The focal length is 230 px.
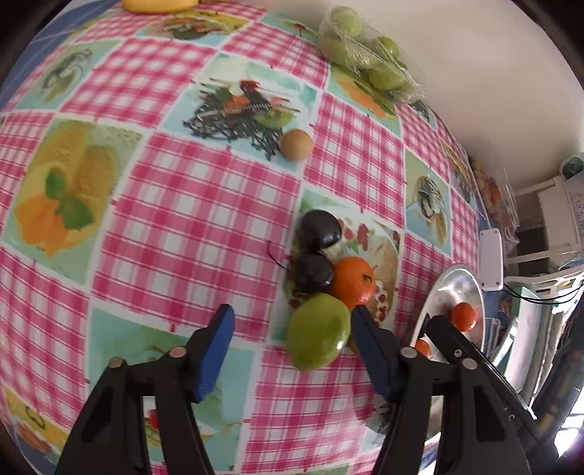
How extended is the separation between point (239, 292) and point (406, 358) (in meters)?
0.106

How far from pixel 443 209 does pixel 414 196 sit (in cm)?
7.7

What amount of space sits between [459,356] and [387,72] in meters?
0.334

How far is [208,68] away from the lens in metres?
0.150

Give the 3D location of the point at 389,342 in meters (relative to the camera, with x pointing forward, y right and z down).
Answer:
(0.084, 0.042, 0.039)

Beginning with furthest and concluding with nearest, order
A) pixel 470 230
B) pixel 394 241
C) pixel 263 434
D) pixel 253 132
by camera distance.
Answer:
pixel 470 230, pixel 394 241, pixel 253 132, pixel 263 434

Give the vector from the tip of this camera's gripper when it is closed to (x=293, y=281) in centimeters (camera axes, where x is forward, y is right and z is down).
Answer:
(1.7, 0.2, -1.5)

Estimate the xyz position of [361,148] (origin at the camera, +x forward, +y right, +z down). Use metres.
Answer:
(0.207, 0.073, -0.107)

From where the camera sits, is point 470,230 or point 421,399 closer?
point 421,399

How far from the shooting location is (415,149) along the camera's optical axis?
25.5 cm

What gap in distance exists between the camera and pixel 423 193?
0.246 m

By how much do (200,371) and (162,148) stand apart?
0.146 metres

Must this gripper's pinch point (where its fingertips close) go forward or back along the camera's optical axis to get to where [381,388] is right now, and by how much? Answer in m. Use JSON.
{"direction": "back", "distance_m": 0.060}

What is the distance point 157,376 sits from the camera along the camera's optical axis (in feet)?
0.188

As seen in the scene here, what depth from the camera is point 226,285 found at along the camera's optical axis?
5.46 inches

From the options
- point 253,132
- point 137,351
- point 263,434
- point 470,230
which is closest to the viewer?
point 137,351

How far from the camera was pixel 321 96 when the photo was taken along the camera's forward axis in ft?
0.649

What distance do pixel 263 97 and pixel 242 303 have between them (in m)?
0.177

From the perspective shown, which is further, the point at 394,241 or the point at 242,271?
the point at 394,241

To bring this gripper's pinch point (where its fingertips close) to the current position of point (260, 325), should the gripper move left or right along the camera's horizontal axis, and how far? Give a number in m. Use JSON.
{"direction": "left", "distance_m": 0.020}

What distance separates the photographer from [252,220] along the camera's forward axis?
15.2 centimetres

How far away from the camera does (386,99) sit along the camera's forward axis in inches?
10.05

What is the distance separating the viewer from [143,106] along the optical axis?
12.4cm

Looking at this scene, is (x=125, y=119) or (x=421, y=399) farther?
(x=125, y=119)

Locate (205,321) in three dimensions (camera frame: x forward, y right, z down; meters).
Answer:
(0.129, -0.054, 0.044)

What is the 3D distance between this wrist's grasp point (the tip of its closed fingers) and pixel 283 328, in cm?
2.7

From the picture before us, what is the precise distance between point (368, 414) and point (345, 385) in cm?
5.5
